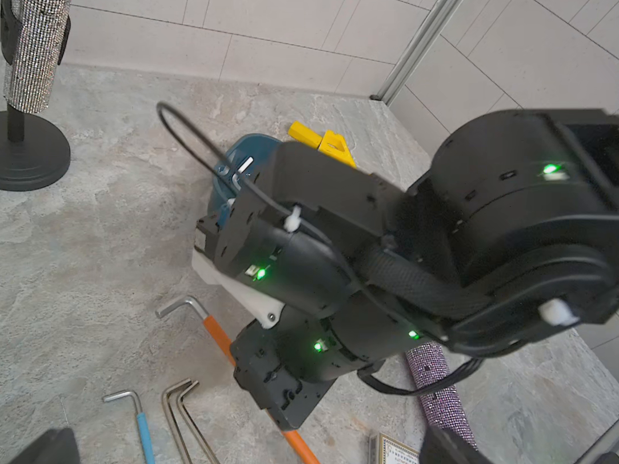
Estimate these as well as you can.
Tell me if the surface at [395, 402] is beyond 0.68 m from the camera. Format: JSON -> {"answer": false}
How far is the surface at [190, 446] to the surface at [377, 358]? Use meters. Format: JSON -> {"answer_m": 0.183}
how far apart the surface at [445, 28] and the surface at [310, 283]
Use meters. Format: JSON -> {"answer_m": 0.809}
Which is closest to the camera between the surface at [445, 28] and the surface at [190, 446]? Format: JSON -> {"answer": "surface at [190, 446]"}
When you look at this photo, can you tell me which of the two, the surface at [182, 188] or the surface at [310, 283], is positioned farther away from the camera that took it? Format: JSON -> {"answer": "surface at [182, 188]"}
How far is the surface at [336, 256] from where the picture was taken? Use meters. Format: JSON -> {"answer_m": 0.177}
